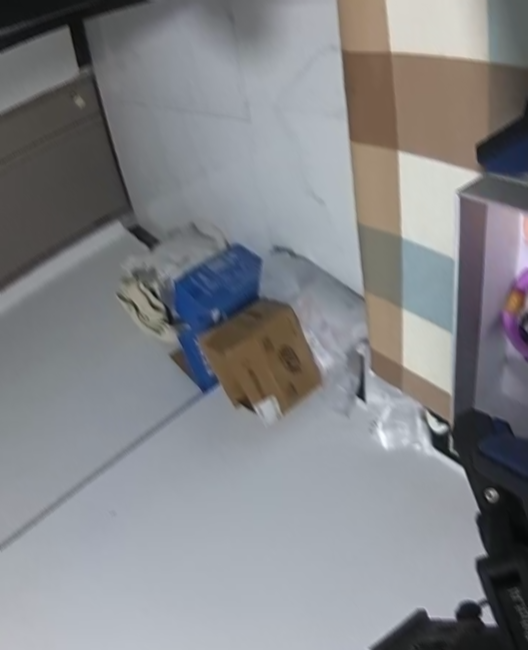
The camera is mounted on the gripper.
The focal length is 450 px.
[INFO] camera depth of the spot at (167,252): 1.6m
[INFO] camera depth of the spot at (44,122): 1.9m
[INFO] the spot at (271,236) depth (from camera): 1.3m
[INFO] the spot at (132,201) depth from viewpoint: 2.4m
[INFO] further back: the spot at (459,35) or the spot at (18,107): the spot at (18,107)
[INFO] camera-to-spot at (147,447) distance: 1.3m
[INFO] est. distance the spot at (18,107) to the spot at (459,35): 2.3m
